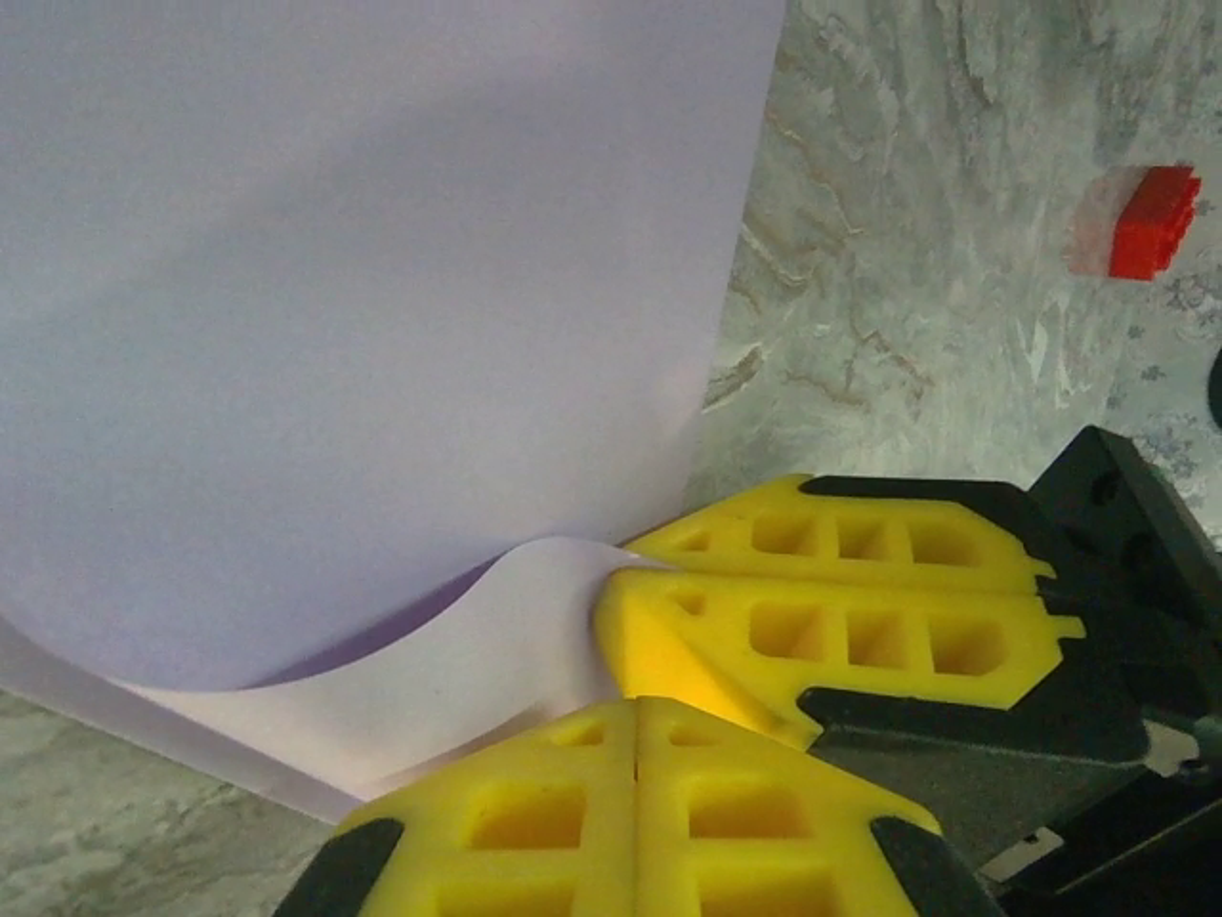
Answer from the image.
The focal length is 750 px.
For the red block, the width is 3.4cm.
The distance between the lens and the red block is 36.4cm.
